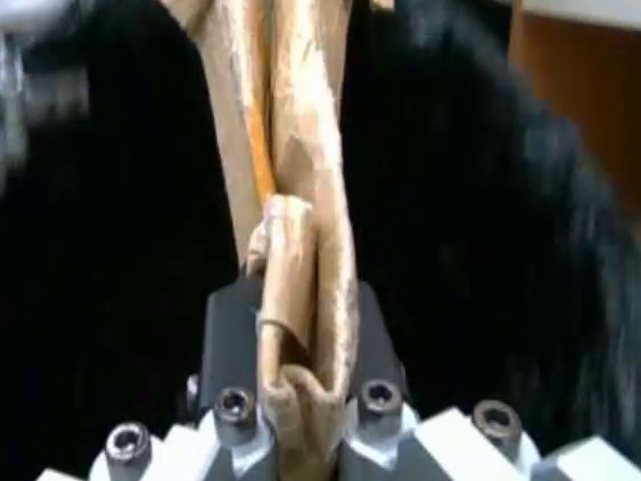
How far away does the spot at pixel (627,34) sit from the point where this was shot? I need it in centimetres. 77.3 centimetres.
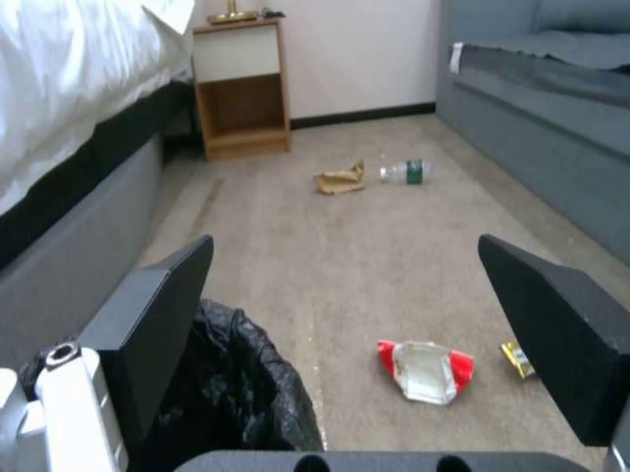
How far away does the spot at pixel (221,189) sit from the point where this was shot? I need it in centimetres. 126.5 centimetres.
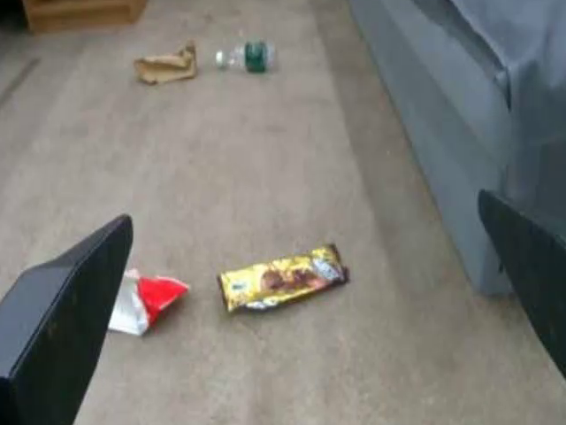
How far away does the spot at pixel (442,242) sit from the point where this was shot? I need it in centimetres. 75.2 centimetres.
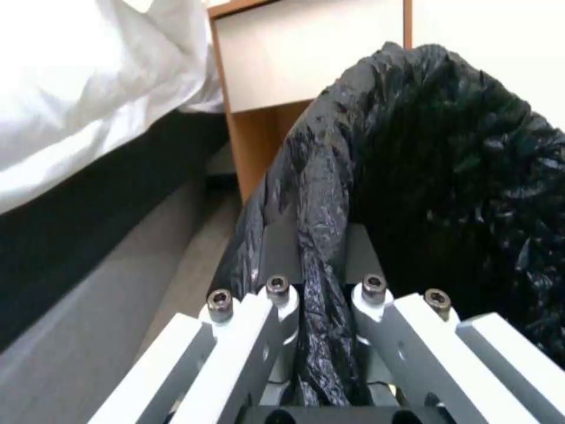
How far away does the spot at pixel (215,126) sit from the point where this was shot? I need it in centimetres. 78.7 centimetres.
